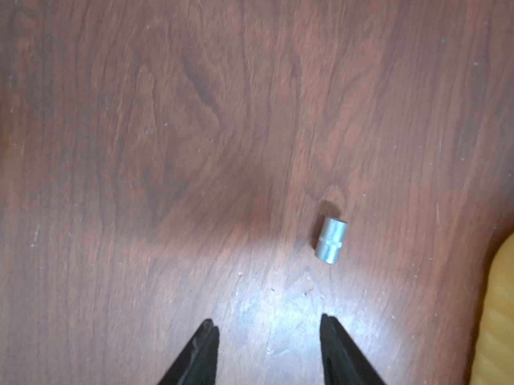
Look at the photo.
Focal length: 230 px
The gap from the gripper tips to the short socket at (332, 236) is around 0.059 metres.
